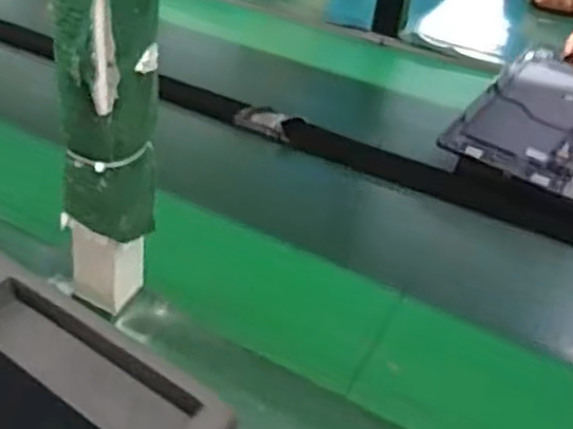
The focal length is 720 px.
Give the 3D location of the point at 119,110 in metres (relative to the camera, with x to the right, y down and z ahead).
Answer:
(-0.107, -0.066, 0.449)

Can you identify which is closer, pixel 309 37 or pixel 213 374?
pixel 213 374

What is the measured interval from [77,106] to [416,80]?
0.690 metres

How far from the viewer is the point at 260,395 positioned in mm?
548

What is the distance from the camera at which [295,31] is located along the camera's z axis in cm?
112.7

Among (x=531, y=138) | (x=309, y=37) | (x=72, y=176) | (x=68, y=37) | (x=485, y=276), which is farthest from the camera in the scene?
(x=309, y=37)

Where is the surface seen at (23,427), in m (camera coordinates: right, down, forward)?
(-0.218, 0.174, 0.603)

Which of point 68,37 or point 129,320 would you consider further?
point 129,320

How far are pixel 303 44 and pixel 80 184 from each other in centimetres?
70.2

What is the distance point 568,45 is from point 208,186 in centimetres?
54.1

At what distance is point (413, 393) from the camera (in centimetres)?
59.4

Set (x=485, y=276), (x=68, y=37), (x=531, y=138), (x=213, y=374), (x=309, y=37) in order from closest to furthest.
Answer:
(x=68, y=37)
(x=213, y=374)
(x=531, y=138)
(x=485, y=276)
(x=309, y=37)

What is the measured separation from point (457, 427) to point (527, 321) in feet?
1.179

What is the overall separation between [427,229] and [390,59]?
10.49 inches

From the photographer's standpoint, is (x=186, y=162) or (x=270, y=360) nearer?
(x=270, y=360)

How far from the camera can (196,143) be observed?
44.61 inches

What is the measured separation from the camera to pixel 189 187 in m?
1.153

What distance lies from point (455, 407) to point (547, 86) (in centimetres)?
44.9

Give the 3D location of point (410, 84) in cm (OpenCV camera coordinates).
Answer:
(17.6, -19.0, 105.6)

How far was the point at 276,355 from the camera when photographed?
590mm

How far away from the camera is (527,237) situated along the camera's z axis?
887 mm

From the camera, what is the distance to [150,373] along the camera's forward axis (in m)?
0.503

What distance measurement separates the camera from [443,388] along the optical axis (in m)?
0.605
